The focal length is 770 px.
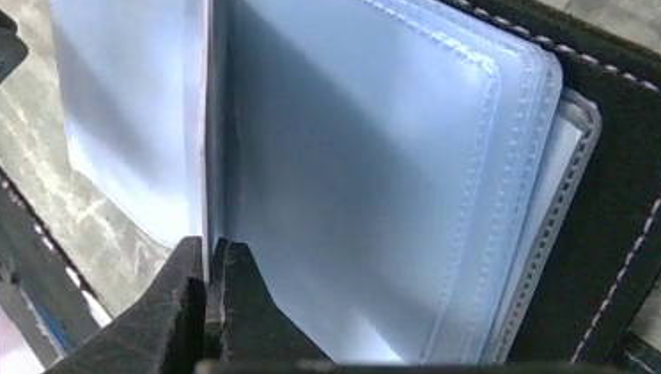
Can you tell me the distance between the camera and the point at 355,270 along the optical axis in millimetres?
138

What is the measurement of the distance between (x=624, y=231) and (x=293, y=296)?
7.4 cm

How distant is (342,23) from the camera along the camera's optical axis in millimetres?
115

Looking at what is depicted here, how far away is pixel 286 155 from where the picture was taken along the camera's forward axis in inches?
5.53

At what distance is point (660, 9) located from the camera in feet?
0.302

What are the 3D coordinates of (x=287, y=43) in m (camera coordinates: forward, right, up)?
(0.127, -0.007, 0.024)

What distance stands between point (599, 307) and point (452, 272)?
21 mm

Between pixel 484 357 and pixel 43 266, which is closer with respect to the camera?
pixel 484 357

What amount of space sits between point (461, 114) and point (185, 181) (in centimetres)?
8.8

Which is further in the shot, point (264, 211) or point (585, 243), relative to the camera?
point (264, 211)

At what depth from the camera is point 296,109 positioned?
0.132 m

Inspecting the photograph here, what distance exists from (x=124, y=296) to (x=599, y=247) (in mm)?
205

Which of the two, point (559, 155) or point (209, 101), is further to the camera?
point (209, 101)

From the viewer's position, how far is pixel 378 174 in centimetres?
12.3

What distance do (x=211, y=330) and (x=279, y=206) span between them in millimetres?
51

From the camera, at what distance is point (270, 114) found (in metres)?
0.139

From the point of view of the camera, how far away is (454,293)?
12.1 centimetres

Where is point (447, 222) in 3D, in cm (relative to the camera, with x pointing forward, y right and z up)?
(11.5, 1.7, -0.5)

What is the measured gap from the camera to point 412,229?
12.2 centimetres

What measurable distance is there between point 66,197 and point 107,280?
0.114ft

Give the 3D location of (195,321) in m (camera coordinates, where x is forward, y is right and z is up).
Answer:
(0.105, -0.019, -0.018)

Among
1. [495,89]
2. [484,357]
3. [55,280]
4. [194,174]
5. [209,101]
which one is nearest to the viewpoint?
[495,89]

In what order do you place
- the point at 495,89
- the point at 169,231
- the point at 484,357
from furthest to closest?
the point at 169,231 > the point at 484,357 > the point at 495,89
